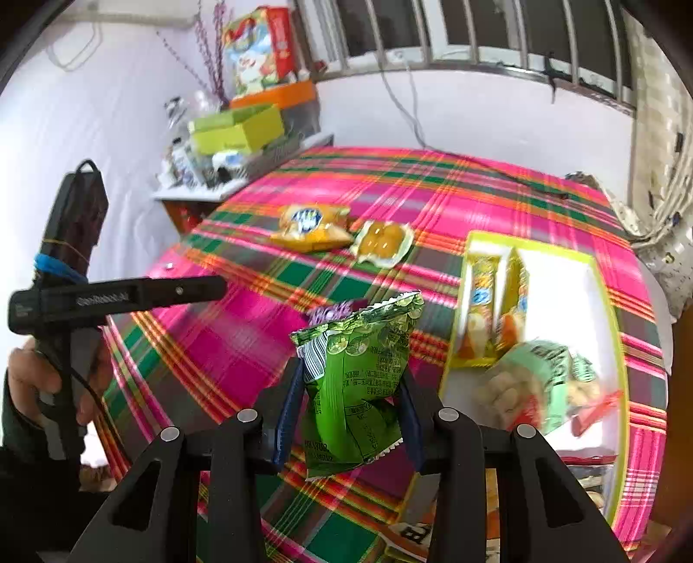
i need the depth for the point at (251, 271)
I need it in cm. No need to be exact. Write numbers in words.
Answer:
thirty-two centimetres
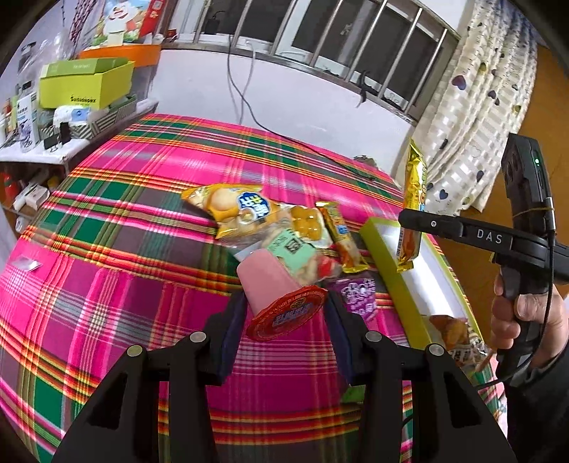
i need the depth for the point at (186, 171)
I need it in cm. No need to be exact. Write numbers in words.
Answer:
thirty-one centimetres
